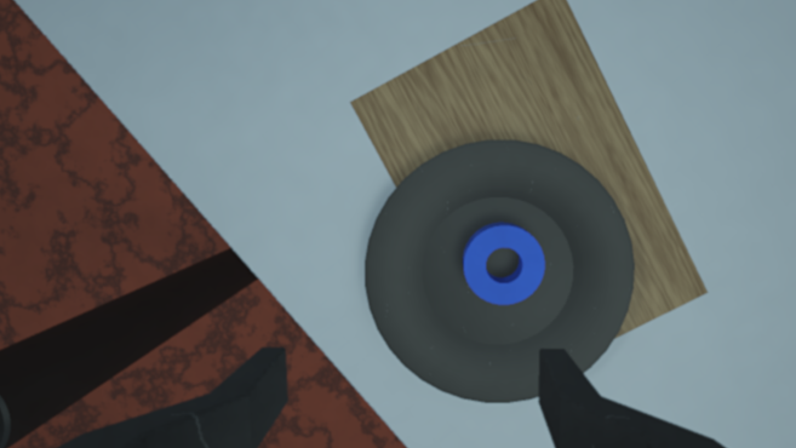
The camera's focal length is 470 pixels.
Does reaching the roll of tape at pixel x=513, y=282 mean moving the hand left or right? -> right
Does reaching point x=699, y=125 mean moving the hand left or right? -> right
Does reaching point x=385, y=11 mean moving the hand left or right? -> left
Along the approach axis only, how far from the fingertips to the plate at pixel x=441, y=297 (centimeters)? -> 30.7 centimeters
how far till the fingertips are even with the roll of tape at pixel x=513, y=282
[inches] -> 11.4 inches
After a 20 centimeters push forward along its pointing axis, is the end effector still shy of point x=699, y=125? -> yes
